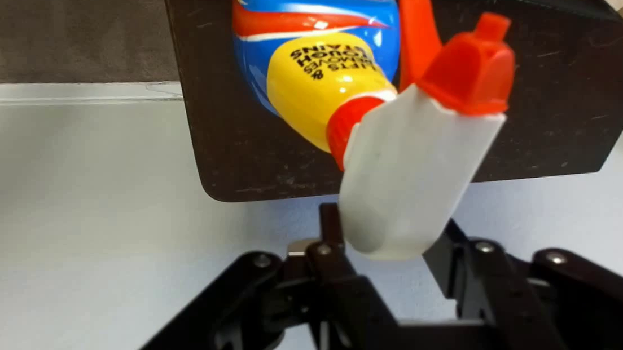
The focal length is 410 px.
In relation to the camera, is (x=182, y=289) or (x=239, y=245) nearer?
(x=182, y=289)

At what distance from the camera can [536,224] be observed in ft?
2.601

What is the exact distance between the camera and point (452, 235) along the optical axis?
5.52 inches

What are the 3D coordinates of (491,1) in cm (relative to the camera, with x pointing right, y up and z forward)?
(15.9, 15.3, 36.7)

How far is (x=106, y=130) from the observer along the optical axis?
995 mm

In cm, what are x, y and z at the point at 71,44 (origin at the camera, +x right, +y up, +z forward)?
(-62.7, 34.3, 108.5)

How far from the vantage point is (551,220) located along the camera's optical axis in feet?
2.632

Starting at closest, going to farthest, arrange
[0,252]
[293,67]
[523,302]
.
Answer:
[523,302] < [293,67] < [0,252]

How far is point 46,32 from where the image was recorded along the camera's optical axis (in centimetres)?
105.6

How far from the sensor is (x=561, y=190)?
34.26 inches

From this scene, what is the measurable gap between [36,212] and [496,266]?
877mm

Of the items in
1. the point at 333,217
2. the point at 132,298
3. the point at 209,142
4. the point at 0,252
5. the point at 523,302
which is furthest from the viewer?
the point at 0,252

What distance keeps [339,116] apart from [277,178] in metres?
0.282

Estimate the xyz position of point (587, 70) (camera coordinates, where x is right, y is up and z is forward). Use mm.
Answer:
(283, 107, 428)

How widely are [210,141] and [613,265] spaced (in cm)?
73.1

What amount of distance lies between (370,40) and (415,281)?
54.3 cm

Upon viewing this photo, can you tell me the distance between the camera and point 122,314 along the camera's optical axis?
0.621 m

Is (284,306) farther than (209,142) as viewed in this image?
No

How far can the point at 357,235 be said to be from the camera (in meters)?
0.152

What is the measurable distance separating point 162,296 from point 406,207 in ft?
1.991

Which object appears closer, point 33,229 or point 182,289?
point 182,289

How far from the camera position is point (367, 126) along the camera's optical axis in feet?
0.445
